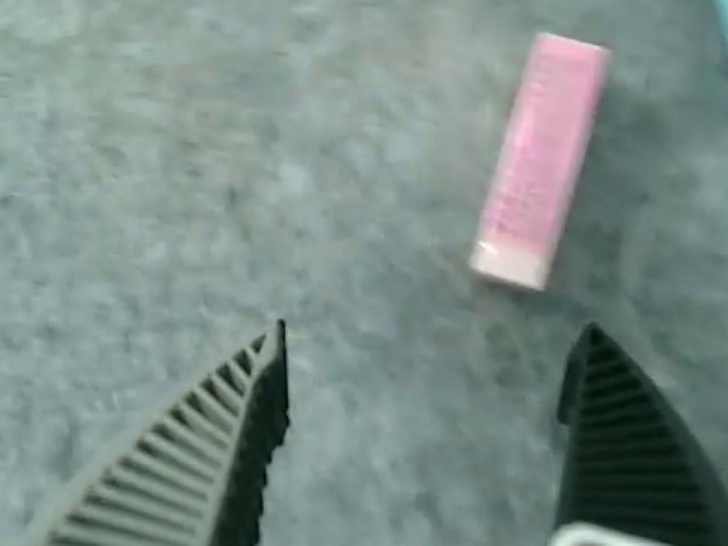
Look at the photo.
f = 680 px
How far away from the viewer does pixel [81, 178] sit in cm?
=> 18.6
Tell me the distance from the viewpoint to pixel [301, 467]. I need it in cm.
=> 17.1
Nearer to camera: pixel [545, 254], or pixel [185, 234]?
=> pixel [545, 254]
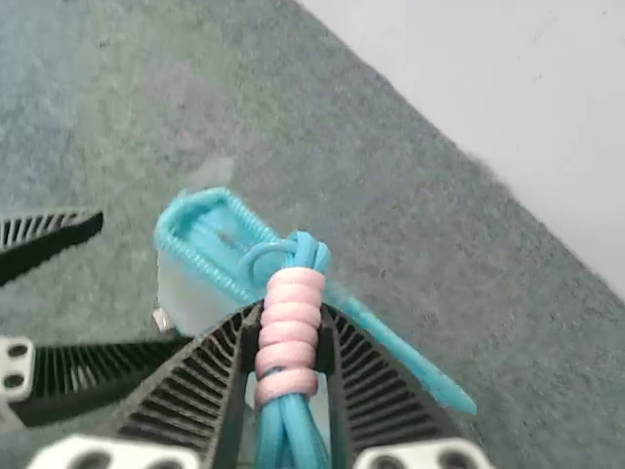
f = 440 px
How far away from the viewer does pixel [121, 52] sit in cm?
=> 45.0
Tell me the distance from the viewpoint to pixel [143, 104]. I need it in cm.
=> 42.6
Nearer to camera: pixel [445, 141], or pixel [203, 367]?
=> pixel [203, 367]
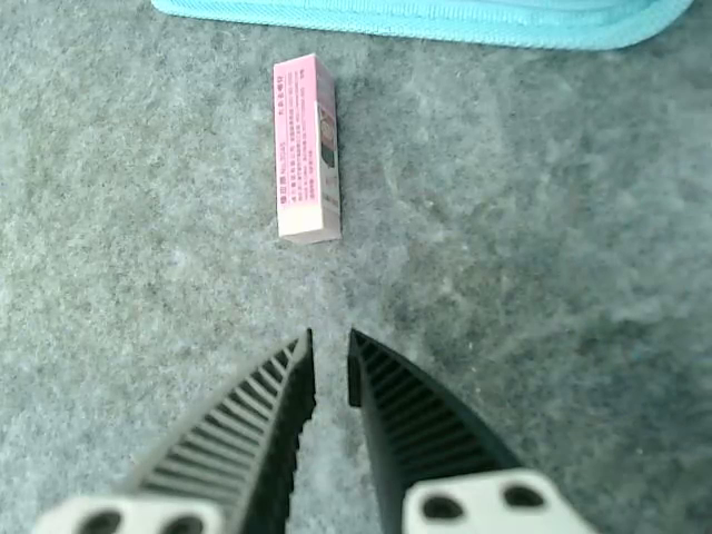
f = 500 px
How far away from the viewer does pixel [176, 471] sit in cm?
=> 8.4
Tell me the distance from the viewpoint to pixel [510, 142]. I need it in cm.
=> 14.2
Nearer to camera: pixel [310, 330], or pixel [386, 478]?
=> pixel [386, 478]
